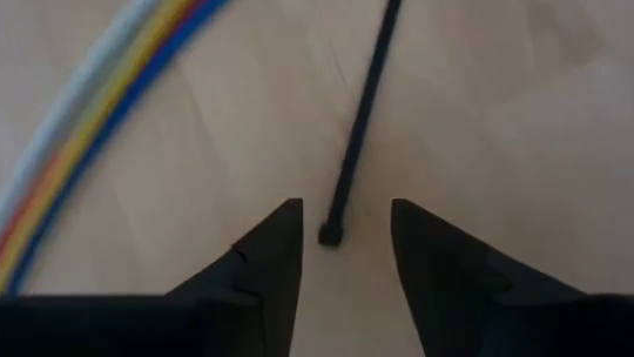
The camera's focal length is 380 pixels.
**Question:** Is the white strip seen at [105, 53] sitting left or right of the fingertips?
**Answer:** left

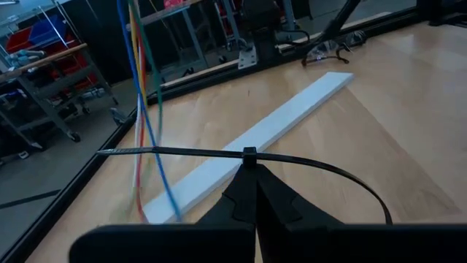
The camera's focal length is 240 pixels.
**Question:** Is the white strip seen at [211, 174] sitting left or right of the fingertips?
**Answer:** left

